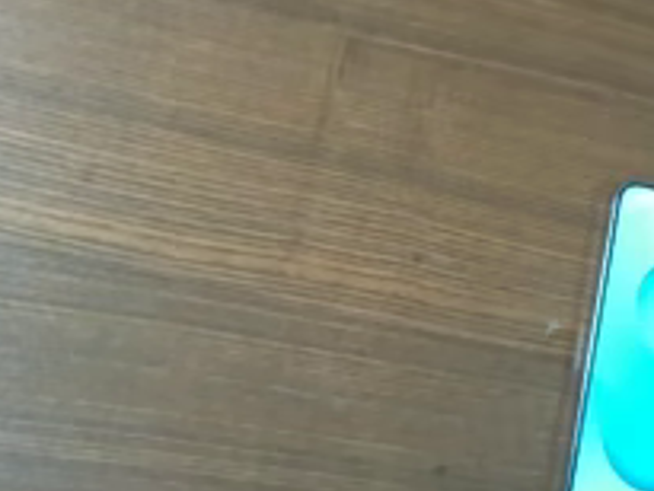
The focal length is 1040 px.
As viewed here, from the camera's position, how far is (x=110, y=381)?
37.9 cm

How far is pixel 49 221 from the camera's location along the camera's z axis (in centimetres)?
38.1

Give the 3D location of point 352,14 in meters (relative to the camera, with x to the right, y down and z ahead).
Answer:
(0.011, -0.089, 0.402)

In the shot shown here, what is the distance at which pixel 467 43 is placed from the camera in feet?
1.337

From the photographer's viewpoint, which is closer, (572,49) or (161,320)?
(161,320)

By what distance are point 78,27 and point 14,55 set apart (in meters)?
0.024

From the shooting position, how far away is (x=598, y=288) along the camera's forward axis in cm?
40.5

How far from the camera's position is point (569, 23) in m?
0.414

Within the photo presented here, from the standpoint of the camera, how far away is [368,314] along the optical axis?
0.392m

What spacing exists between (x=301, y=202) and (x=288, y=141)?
0.076ft

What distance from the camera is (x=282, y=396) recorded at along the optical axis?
386 millimetres

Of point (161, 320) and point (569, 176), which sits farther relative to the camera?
point (569, 176)

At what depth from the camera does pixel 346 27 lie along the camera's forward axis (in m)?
0.402

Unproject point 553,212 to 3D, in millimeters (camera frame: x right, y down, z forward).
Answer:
(91, -13, 406)

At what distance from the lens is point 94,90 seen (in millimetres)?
388

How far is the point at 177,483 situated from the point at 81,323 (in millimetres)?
66

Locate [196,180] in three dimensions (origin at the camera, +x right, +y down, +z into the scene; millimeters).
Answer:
(-46, -24, 389)

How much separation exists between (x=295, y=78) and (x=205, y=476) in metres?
0.150

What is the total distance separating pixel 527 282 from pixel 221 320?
0.388 feet

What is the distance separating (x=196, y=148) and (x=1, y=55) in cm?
7.3
